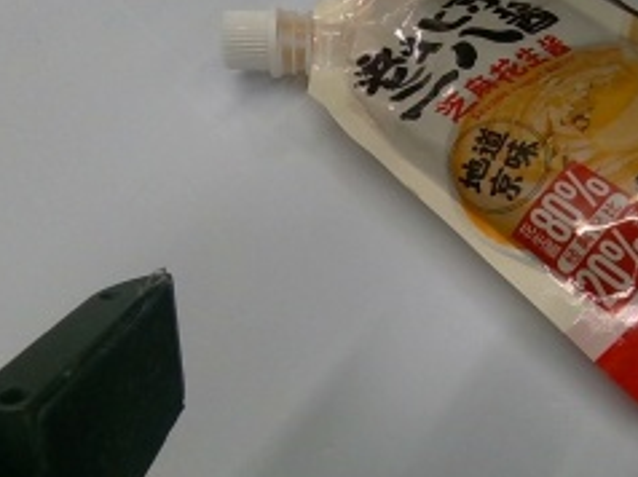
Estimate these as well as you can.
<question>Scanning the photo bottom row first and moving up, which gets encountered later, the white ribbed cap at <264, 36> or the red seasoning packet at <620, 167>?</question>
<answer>the white ribbed cap</answer>
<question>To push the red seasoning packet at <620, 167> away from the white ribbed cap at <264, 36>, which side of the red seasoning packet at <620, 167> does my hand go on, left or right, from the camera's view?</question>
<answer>left</answer>
